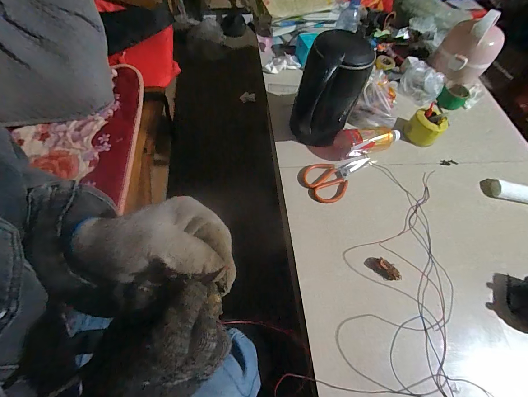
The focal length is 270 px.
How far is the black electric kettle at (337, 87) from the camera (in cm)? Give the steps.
Edges: (350, 31), (312, 146)
Physical span ≈ 28.3 cm
Span in the image = √((350 − 312)² + (146 − 31)²) = 121 px
Distance from the camera = focal length × physical span / span in the image = 270 × 28.3 / 121 = 63.1 cm
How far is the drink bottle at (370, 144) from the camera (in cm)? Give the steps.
Edges: (332, 145), (400, 132)
Physical span ≈ 17.8 cm
Span in the image = √((400 − 332)² + (145 − 132)²) = 69 px
Distance from the camera = focal length × physical span / span in the image = 270 × 17.8 / 69 = 69.7 cm
